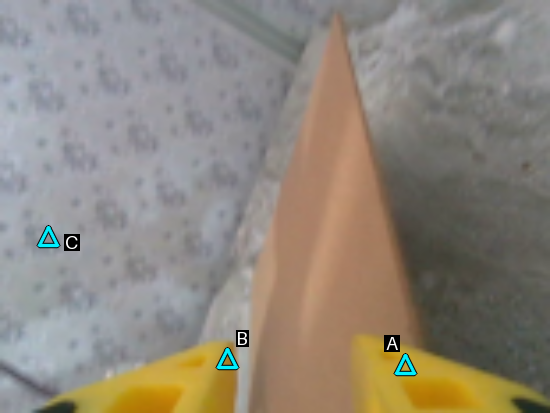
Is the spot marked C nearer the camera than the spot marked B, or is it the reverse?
The spot marked B

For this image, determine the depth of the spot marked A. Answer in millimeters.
75 millimetres

